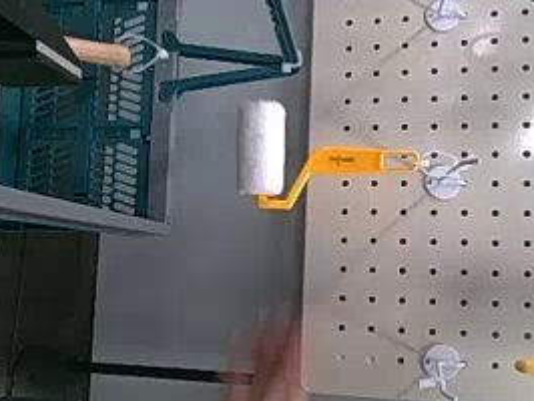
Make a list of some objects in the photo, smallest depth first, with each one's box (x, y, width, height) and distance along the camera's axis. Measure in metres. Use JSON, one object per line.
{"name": "yellow paint roller", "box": [239, 100, 185, 111], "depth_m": 0.359}
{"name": "white wall hook", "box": [422, 150, 60, 50], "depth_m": 0.425}

